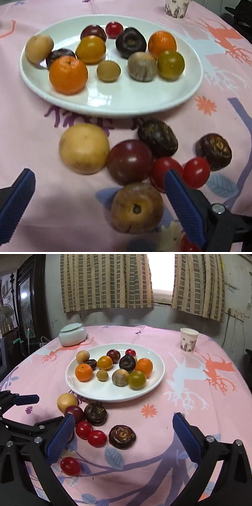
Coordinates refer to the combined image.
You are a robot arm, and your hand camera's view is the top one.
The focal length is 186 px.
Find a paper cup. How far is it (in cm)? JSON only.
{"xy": [178, 2], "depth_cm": 35.0}
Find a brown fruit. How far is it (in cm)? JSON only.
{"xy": [136, 207], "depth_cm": 12.0}
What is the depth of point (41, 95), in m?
0.178
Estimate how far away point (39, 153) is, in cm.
17.8
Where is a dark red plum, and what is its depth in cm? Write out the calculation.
Pixel: (129, 161)
Edge pixels: (107, 169), (152, 154)
Span in pixels = sqrt((152 - 107)^2 + (169 - 154)^2) = 47 px
Real span ≈ 3.9 cm
Distance from the camera = focal length * real span / span in pixels = 186 * 3.9 / 47 = 15.4 cm
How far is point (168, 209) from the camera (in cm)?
14.3
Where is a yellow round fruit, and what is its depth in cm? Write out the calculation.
Pixel: (84, 147)
Edge pixels: (78, 173), (89, 123)
Span in pixels = sqrt((89 - 78)^2 + (173 - 123)^2) = 51 px
Real span ≈ 4.4 cm
Distance from the camera = focal length * real span / span in pixels = 186 * 4.4 / 51 = 16.0 cm
